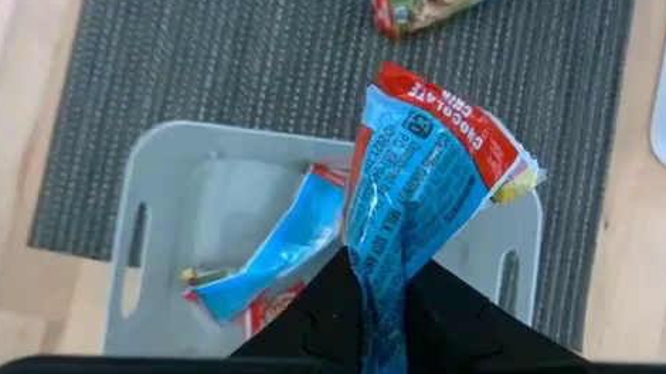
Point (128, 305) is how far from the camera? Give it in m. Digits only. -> 0.230
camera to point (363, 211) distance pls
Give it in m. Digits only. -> 0.090
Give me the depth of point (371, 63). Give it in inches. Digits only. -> 11.8
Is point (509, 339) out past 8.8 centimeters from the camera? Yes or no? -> No
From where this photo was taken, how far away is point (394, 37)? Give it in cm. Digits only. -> 30.0
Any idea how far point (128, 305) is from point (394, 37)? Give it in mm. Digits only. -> 226
